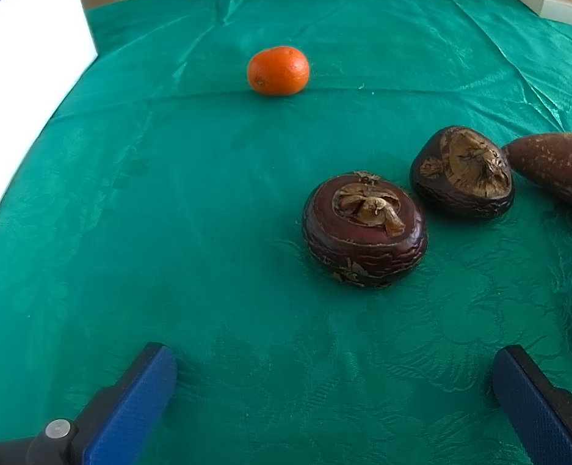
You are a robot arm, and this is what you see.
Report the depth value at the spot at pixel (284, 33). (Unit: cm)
25.9 cm.
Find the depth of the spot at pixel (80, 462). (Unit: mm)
59 mm.
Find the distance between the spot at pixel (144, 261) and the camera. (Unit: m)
0.142 m.
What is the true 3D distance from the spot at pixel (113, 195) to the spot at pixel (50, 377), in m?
0.089 m.
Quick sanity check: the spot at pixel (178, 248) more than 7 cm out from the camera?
Yes.
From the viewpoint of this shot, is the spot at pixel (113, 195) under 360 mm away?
Yes.
